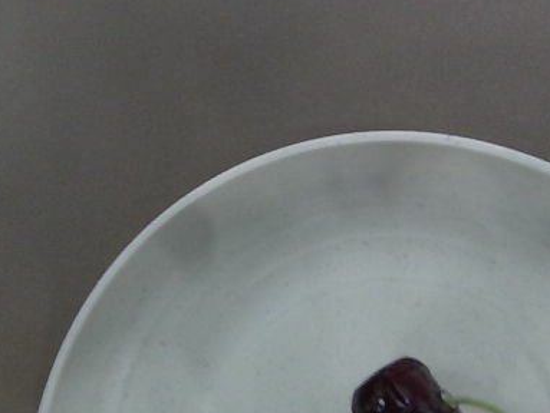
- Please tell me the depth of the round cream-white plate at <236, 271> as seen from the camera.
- 7.9 inches
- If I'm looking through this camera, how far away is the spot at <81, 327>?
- 7.7 inches
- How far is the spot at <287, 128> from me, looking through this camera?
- 8.3 inches
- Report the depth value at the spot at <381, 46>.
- 8.0 inches
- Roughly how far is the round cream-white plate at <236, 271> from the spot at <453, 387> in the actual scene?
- 2.8 inches
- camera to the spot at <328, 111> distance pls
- 8.2 inches
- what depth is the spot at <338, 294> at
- 7.8 inches
